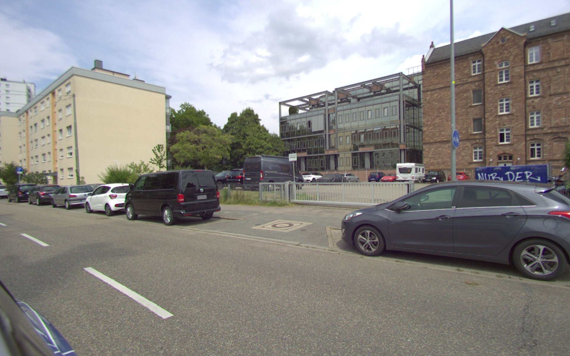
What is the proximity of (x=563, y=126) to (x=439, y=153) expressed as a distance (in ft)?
44.0

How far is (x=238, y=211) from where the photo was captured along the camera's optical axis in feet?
40.0

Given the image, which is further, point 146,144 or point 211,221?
point 146,144

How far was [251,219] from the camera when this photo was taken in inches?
398

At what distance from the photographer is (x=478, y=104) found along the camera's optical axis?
40.6 metres

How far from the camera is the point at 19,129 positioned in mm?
60160

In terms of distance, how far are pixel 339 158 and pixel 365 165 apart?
206 inches

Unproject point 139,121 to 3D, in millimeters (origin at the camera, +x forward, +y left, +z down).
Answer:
(44461, 21809, -8344)

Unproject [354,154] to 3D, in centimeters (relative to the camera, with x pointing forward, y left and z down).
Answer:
(5255, -1217, -397)

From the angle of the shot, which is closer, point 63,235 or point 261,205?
point 63,235

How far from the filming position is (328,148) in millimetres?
55783

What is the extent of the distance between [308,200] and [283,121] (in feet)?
186

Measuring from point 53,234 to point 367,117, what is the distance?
159 feet

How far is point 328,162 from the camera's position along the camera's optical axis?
5713cm

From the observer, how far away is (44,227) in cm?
948

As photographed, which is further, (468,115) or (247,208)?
(468,115)

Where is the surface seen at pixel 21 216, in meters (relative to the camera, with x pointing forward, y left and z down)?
(13.03, 11.63, 1.65)

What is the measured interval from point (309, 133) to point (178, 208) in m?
50.1

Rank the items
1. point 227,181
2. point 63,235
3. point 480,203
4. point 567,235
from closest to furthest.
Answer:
point 567,235 < point 480,203 < point 63,235 < point 227,181

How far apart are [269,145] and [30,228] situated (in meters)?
45.8

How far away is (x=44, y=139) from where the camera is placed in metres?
48.4

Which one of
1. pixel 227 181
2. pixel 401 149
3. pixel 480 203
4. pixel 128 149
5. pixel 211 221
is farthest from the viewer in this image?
pixel 401 149

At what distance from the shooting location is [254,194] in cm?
1793
